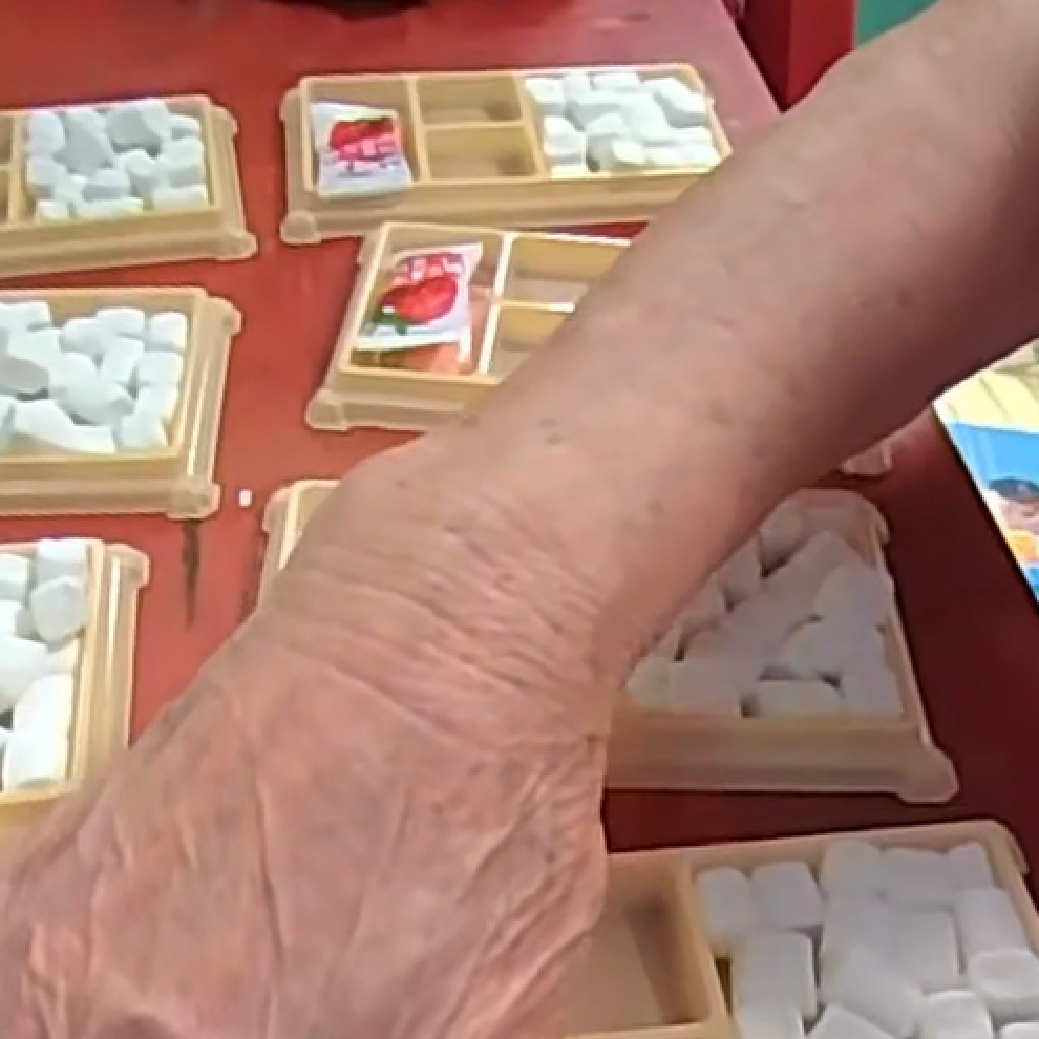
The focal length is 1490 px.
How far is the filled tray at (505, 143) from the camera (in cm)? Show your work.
Endpoints: (284, 160), (730, 145)
True size ≈ 13.6 cm
Apparent size = √((730 − 284)² + (160 − 145)²) = 446 px
Distance from the camera = focal length × true size / apparent size = 1490 × 13.6 / 446 = 45.4 cm
